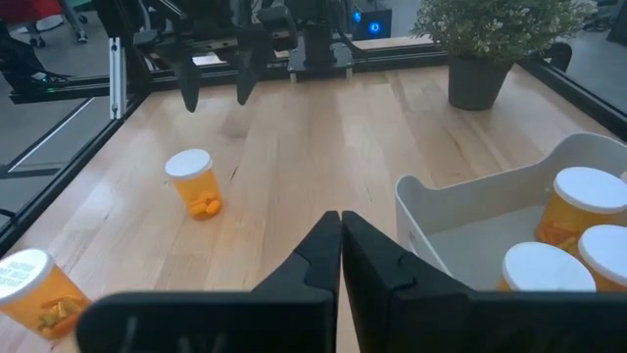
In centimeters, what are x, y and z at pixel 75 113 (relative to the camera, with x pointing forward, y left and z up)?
(266.9, 200.3, 54.1)

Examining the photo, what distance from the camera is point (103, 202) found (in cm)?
38.3

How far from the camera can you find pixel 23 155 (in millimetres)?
2219

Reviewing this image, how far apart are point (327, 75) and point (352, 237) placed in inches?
21.93

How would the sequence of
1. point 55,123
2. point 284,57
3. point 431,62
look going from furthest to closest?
point 55,123 > point 284,57 > point 431,62

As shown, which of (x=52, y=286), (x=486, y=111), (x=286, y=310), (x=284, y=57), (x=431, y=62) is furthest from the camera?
(x=284, y=57)

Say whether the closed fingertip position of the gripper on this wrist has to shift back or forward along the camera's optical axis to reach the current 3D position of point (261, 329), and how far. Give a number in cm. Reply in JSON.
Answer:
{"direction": "back", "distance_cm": 7.5}

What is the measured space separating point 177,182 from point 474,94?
408 millimetres

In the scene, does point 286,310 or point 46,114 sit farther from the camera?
point 46,114

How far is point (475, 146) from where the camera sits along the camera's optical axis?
39.8cm

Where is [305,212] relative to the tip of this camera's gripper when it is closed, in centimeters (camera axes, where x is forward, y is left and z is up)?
(23.0, 1.7, -1.9)

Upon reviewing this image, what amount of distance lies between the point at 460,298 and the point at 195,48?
39.7cm

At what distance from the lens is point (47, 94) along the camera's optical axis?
649 mm

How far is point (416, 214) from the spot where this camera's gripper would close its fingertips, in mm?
195

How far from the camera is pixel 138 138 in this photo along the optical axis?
0.497 meters

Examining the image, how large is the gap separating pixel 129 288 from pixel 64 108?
3.327 m

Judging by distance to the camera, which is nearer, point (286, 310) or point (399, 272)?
point (286, 310)

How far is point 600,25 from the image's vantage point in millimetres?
3387

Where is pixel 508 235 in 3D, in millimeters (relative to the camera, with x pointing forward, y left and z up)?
(291, -184, -55)

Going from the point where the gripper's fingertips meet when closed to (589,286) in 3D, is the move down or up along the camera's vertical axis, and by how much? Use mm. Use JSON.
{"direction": "down", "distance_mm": 44}

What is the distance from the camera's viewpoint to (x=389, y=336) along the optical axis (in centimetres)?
6.4

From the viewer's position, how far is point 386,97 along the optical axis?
1.716ft

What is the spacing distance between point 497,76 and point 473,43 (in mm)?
91

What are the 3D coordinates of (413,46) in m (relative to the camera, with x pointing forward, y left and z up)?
(0.634, -0.208, 0.262)

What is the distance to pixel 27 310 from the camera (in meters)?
0.232

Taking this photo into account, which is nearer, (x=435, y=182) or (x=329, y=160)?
(x=435, y=182)

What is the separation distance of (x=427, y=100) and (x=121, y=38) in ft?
1.813
